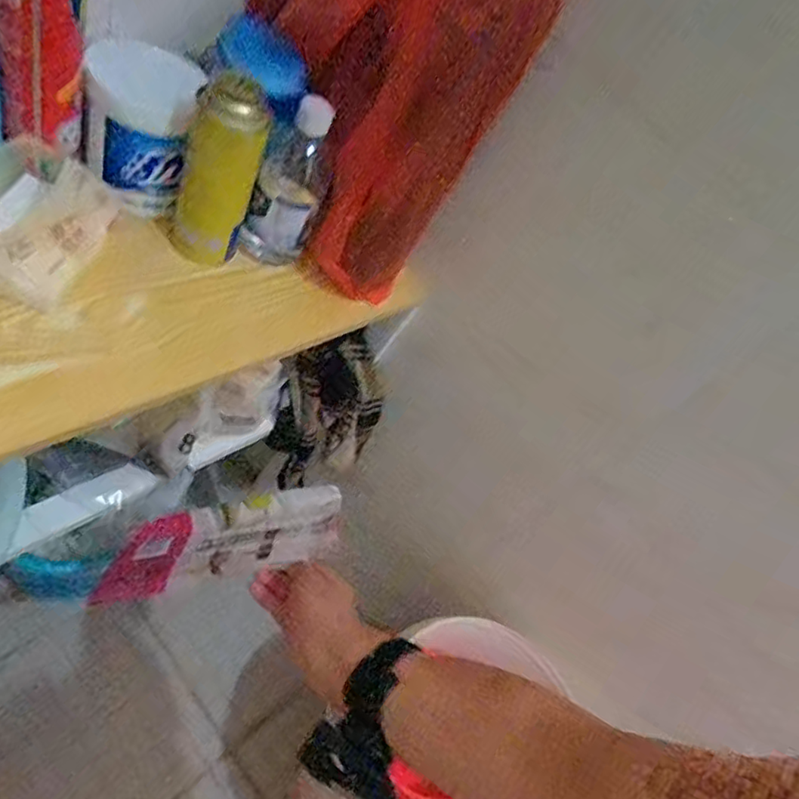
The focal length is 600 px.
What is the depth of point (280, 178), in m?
0.566
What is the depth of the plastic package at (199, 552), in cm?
64.2
